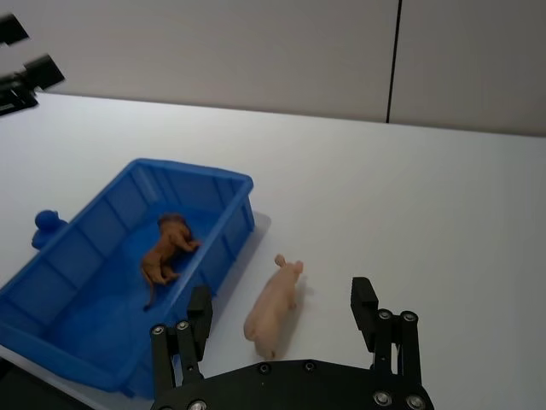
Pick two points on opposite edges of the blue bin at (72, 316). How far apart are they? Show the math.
True size ≈ 24.9 cm
Opposite edges: (58, 373), (185, 164)
Size in the image = √((185 − 58)² + (373 − 164)²) = 245 px
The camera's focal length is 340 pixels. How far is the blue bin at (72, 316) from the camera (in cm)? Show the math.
Distance = focal length × true size / size in the image = 340 × 24.9 / 245 = 34.6 cm
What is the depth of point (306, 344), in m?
0.315
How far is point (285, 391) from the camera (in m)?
0.104
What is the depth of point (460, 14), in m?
0.410
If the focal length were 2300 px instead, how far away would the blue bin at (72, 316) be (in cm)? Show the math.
Distance = focal length × true size / size in the image = 2300 × 24.9 / 245 = 233.8 cm
